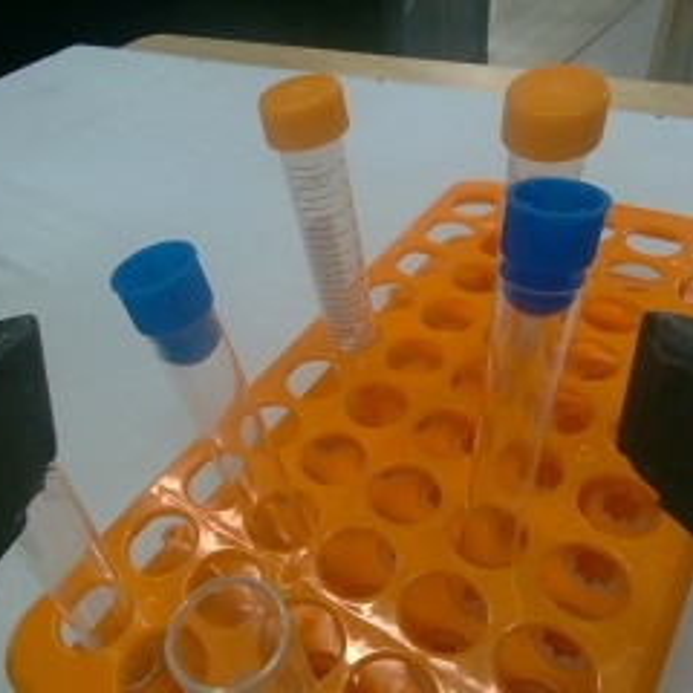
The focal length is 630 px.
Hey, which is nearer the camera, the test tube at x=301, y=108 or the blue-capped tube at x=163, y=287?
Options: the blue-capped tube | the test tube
the blue-capped tube
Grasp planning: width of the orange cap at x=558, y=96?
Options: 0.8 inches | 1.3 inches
0.8 inches
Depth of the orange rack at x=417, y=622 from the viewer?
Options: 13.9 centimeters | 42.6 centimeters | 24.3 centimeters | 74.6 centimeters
13.9 centimeters
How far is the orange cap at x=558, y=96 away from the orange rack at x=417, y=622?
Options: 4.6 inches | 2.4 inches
4.6 inches
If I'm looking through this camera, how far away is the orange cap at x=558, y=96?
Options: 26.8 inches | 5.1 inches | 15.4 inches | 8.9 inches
5.1 inches
